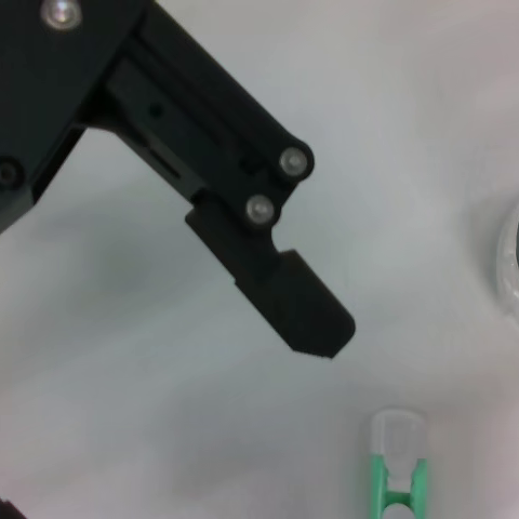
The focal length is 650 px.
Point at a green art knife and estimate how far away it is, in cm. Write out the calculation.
Location: (397, 476)
Edge pixels: (371, 463), (427, 463)
Apparent size = 427 - 371 = 56 px
Actual size ~ 1.5 cm
Distance from the camera = focal length * actual size / apparent size = 650 * 1.5 / 56 = 17.4 cm
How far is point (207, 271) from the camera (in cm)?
20.8
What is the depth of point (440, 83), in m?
0.216
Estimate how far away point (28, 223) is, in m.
0.217
